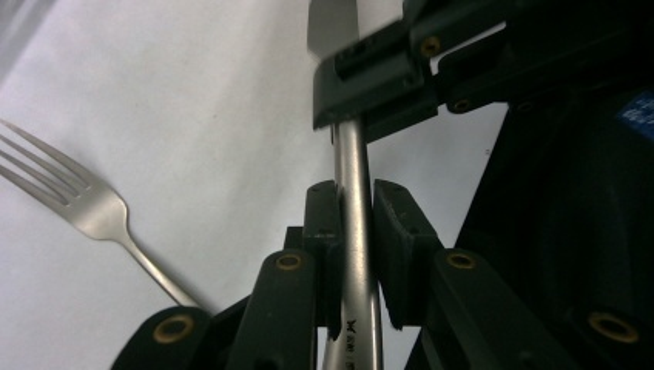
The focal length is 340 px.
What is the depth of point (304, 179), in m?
0.173
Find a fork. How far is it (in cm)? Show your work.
Position in the image: (82, 199)
Edge pixels: (84, 233), (114, 192)
Apparent size = √((114 − 84)² + (233 − 192)²) = 51 px
True size ≈ 2.3 cm
Distance = focal length × true size ÷ apparent size = 340 × 2.3 ÷ 51 = 15.3 cm
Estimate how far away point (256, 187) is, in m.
0.170
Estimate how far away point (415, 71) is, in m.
0.096
